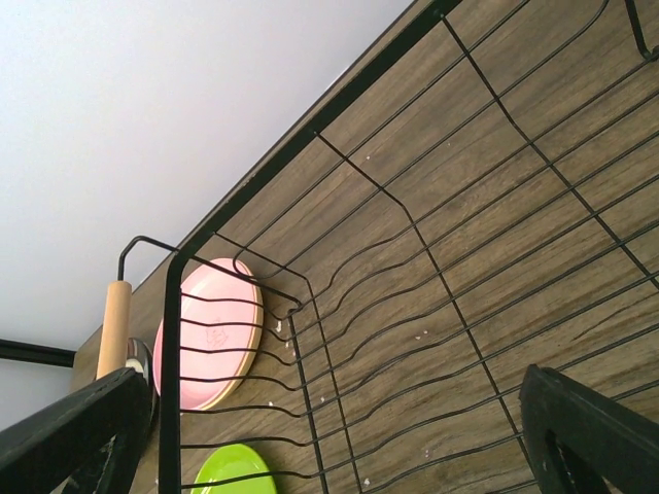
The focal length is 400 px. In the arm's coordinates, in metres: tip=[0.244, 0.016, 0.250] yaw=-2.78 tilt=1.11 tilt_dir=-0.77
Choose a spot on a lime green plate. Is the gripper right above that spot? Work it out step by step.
Lime green plate: at (237, 460)
Spot straight below the gripper: (577, 442)
Offset right in the image ≈ -0.327 m
Offset up in the image ≈ -0.008 m
Image right, in the arm's axes = (cos(yaw), sin(yaw)) = (cos(-2.78), sin(-2.78)) = (-0.935, -0.354)
Image up, in the arm's axes = (-sin(yaw), cos(yaw)) = (0.354, -0.935)
Move = offset right · image right + offset up · image up = -0.327 · (-0.935, -0.354) + (-0.008) · (0.354, -0.935) = (0.303, 0.123) m
Goal = tip + move = (0.244, 0.016) + (0.303, 0.123) = (0.547, 0.139) m
Length of the move = √(0.303² + 0.123²) = 0.327 m
Lined up (within 0.02 m)? 0.327 ≥ 0.02, so no
